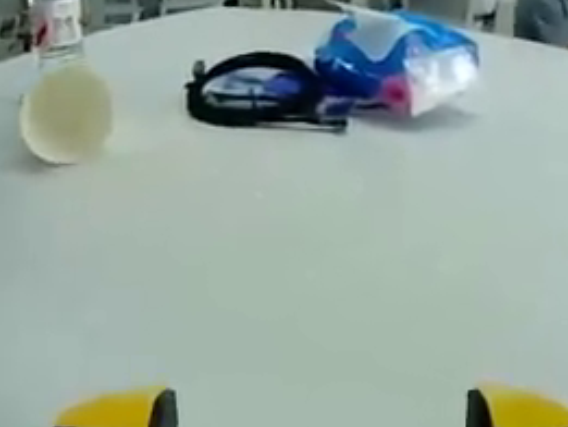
distance camera to pixel x=251, y=356	17.5 centimetres
pixel x=255, y=360 depth value	17.3 centimetres
estimated depth of pixel x=342, y=377	16.5 centimetres
real distance pixel x=342, y=377 to pixel x=168, y=31	89.1 centimetres
Euclidean pixel x=190, y=14–pixel x=251, y=356	115.8 centimetres
